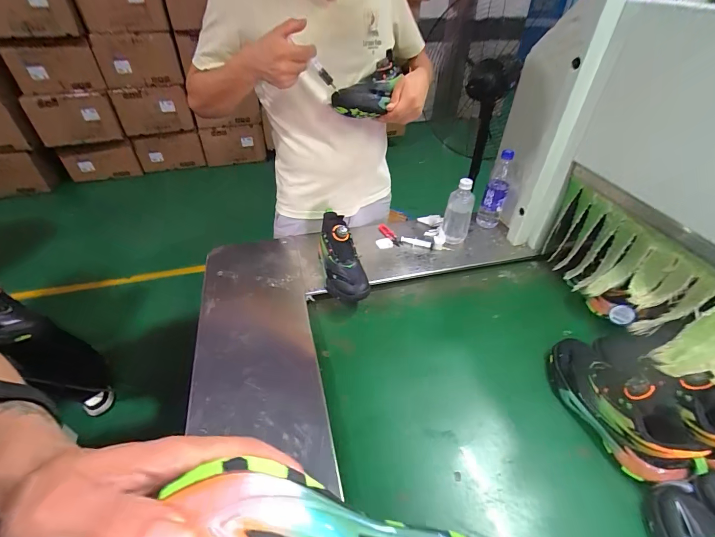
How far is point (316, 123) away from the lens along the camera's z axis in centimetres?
80.5

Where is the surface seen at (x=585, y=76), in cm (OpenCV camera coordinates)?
(46.3, -38.9, 69.7)

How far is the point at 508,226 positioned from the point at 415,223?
10.22 inches

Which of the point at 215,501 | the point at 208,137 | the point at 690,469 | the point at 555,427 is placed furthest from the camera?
the point at 208,137

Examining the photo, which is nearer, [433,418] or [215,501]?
[215,501]

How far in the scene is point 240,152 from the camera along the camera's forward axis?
257.0 cm

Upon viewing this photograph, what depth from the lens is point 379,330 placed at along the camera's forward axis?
766 mm

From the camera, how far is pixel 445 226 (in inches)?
36.09

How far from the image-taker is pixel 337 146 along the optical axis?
800mm

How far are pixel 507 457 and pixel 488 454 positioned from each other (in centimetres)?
3.2

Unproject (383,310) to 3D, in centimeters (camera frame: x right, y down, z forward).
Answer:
(6.1, 9.8, 80.6)

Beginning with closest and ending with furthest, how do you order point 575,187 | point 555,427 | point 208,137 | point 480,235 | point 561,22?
point 555,427, point 561,22, point 575,187, point 480,235, point 208,137

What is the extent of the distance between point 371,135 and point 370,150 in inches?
1.48

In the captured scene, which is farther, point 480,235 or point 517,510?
point 480,235

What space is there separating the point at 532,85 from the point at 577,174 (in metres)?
0.265

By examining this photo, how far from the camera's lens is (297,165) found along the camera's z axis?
85.0 centimetres

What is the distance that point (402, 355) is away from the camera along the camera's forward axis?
0.714m

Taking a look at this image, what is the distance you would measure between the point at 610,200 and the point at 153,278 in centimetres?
201.8

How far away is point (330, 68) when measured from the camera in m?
0.887

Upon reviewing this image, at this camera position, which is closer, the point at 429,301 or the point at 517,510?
the point at 517,510

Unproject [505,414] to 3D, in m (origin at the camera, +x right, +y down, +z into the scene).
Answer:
(0.270, 0.266, 0.627)

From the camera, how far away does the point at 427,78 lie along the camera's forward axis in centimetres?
82.1

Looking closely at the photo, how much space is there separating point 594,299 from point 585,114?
411 millimetres
